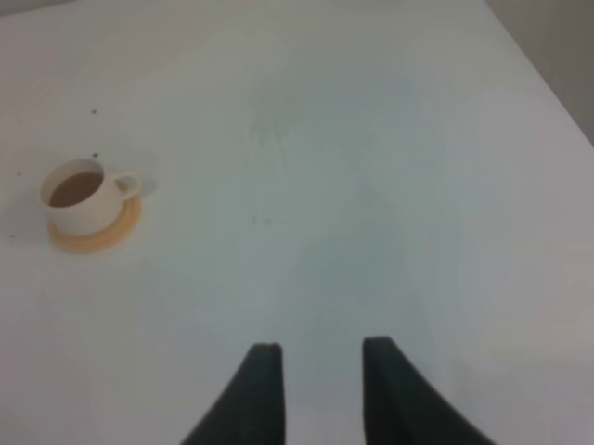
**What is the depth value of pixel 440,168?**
~503 mm

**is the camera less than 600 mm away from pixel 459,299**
yes

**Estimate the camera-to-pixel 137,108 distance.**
~577 mm

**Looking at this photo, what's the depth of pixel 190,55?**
~631 mm

